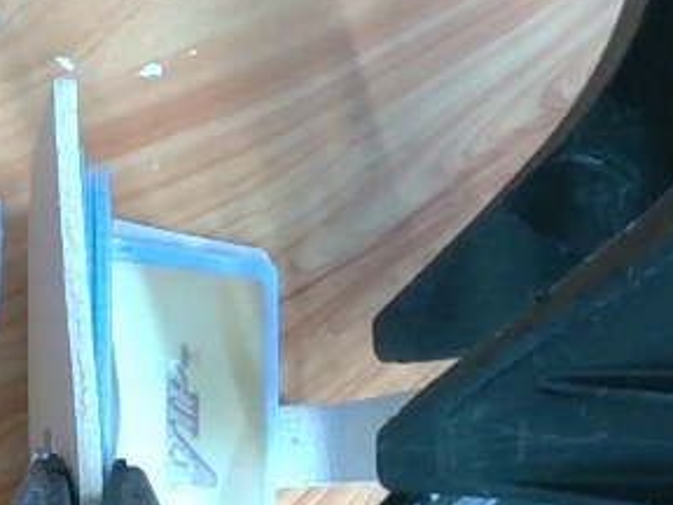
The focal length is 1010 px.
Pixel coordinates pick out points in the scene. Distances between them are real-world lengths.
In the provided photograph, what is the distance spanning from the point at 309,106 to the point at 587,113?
0.075 meters

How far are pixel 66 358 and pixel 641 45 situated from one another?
0.562 ft

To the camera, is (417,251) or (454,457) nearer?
(454,457)

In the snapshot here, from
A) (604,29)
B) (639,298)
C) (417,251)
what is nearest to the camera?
(639,298)

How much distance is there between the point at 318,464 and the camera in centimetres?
25.0

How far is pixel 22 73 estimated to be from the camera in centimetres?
22.0

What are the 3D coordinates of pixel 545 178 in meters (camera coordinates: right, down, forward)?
(0.048, -0.017, 0.261)

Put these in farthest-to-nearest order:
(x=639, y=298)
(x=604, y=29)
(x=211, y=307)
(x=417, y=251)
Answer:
1. (x=604, y=29)
2. (x=417, y=251)
3. (x=211, y=307)
4. (x=639, y=298)

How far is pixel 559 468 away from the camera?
198 mm

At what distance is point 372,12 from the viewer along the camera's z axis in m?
0.323

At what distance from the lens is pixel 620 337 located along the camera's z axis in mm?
190

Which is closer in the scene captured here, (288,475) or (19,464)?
(19,464)

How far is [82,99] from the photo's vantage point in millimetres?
233

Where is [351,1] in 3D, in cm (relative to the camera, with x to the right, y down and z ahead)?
(0.2, -7.3, 31.6)

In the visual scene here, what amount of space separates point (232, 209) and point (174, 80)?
0.036 metres

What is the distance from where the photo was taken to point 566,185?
26.1 cm

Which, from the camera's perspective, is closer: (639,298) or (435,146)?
(639,298)

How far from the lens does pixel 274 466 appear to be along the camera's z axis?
0.818 ft

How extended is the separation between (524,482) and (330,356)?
0.323ft

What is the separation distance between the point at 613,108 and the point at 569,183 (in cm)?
1.9

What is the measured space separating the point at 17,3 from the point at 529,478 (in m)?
0.146

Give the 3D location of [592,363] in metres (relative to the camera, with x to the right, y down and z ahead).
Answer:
(0.044, 0.020, 0.192)

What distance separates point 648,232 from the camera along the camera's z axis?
187 millimetres
